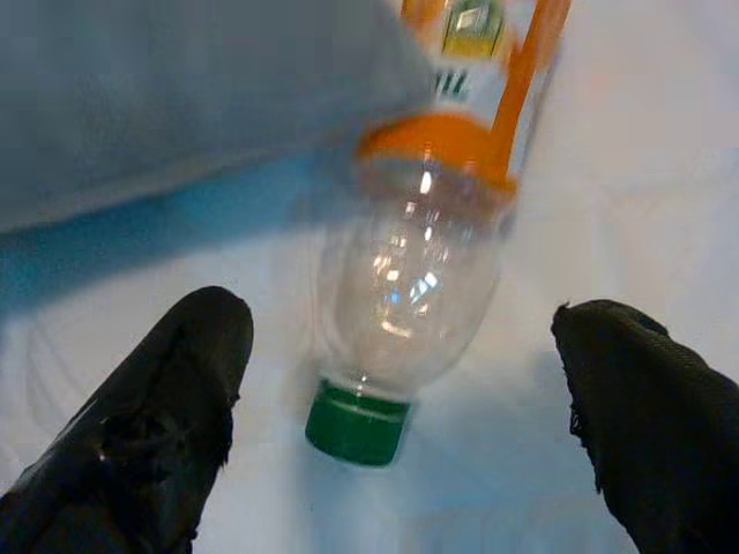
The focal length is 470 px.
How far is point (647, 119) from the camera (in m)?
0.208
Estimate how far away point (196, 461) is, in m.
0.070
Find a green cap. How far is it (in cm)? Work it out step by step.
Position in the image: (355, 427)
Edges: (311, 413), (398, 438)
Span in the image = √((398 - 311)² + (438 - 413)²) = 91 px
Actual span ≈ 3.3 cm
Depth = focal length × actual span / span in the image = 470 × 3.3 / 91 = 17.0 cm
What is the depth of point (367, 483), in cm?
18.1
